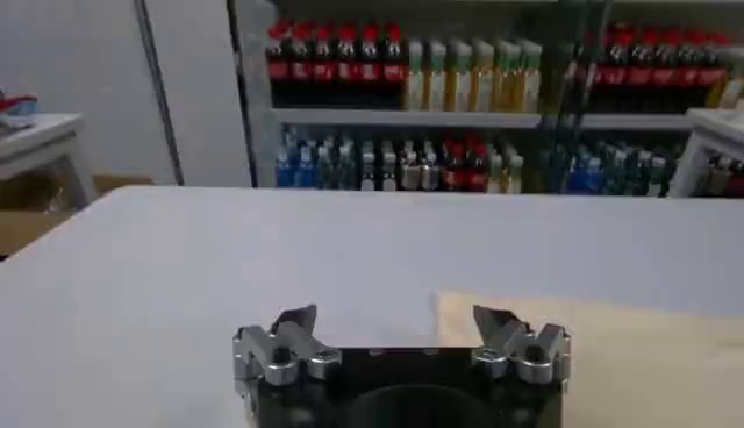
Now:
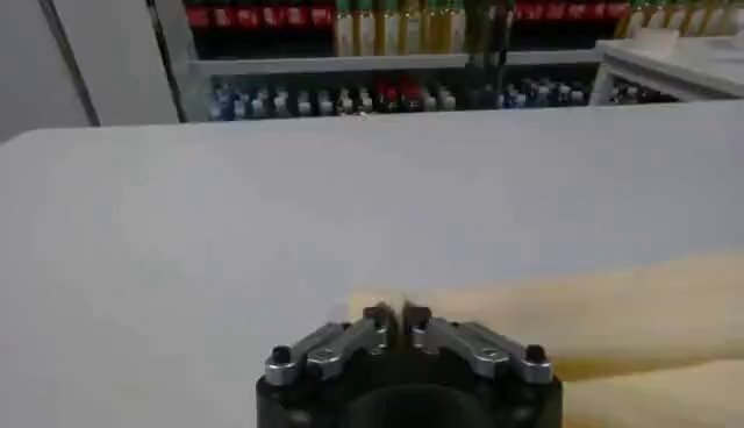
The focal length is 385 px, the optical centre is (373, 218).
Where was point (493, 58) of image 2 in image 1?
[567, 120]
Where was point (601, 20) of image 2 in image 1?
[691, 86]
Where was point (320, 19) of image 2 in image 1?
[392, 75]
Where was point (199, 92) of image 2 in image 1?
[269, 136]
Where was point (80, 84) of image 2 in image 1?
[167, 120]
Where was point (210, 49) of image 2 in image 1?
[286, 99]
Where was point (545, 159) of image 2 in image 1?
[649, 267]
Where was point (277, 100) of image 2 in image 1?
[342, 149]
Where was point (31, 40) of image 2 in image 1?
[134, 81]
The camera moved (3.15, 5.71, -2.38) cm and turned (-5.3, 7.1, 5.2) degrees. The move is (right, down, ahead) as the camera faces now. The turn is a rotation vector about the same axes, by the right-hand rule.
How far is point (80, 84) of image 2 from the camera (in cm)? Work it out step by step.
Match in image 1: (167, 120)
Lens distortion: small
Corrected for the turn = (167, 120) rotated by (5.3, -7.1, -5.2) degrees = (83, 95)
Shift in y = 95 − 84 = 11 px
Pixels from centre = 95 − 218 = -123 px
Depth = (focal length × move down − pixels from centre × move ahead) ÷ shift = (385 × 5.71 − (-123) × (-2.38)) ÷ 11 = (2198.35 − 292.74) ÷ 11 = 1905.61 ÷ 11 = 173.2 cm
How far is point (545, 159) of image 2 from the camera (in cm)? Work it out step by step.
Match in image 1: (649, 267)
Lens distortion: small
Corrected for the turn = (649, 267) rotated by (5.3, -7.1, -5.2) degrees = (583, 208)
Shift in y = 208 − 159 = 49 px
Pixels from centre = 208 − 218 = -10 px
Depth = (focal length × move down − pixels from centre × move ahead) ÷ shift = (385 × 5.71 − (-10) × (-2.38)) ÷ 49 = (2198.35 − 23.8) ÷ 49 = 2174.55 ÷ 49 = 44.4 cm
